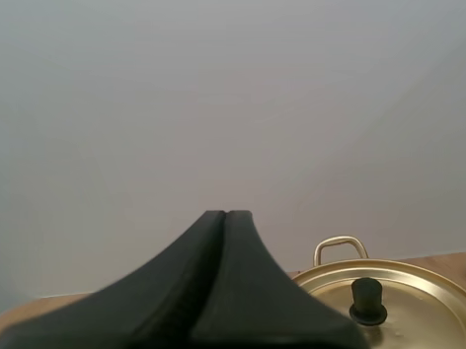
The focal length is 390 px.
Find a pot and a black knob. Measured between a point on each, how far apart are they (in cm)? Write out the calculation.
Pot: pixel (421, 321), depth ~ 28.3 cm
Black knob: pixel (367, 312), depth ~ 28.3 cm
Gap across the image ~ 4.1 cm
Depth gap = 28.3 - 28.3 = 0.0 cm
Total distance = sqrt(gap across the image**2 + depth gap**2) = sqrt(4.1**2 + 0.0**2) = 4.1 cm
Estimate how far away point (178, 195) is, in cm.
49.0
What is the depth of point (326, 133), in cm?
47.5
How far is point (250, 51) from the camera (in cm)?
45.4
